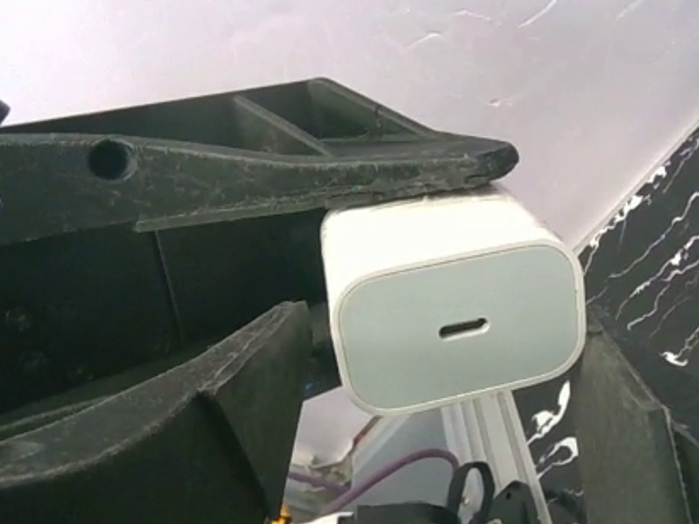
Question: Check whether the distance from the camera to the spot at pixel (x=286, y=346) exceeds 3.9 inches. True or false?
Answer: True.

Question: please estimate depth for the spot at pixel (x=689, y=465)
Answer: I'd say 2.6 inches.

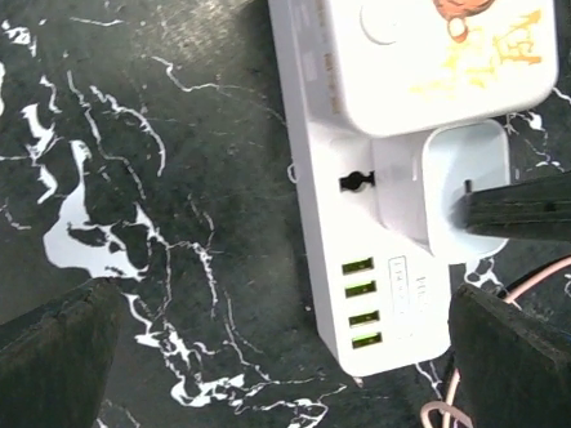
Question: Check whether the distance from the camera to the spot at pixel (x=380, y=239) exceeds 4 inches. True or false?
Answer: True.

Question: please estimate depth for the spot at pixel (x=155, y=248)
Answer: I'd say 8.7 inches.

